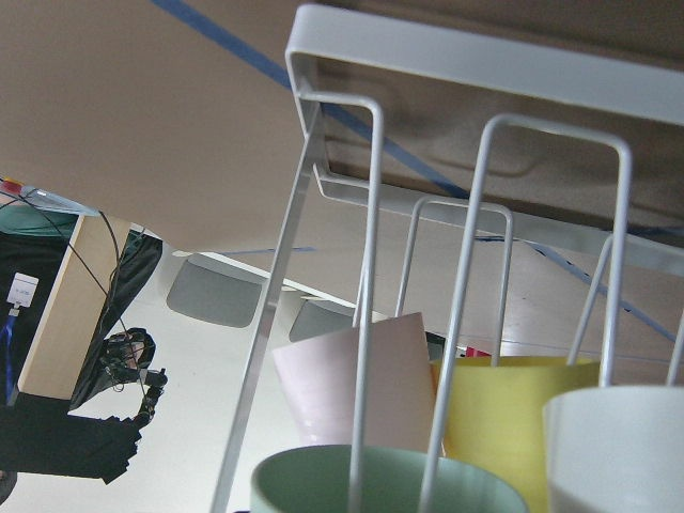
Give me the direct distance from the point at (x=102, y=436) to the point at (x=245, y=120). In inches, please. -> Around 42.4 inches
what is distance between the point at (x=233, y=115) and the point at (x=75, y=417)
In inches, please. -> Around 41.2 inches
Pick the farther one: the point at (x=75, y=417) or the point at (x=413, y=343). -> The point at (x=75, y=417)
Depth of the point at (x=41, y=48) from the viewer, in inches? -> Around 8.1 inches
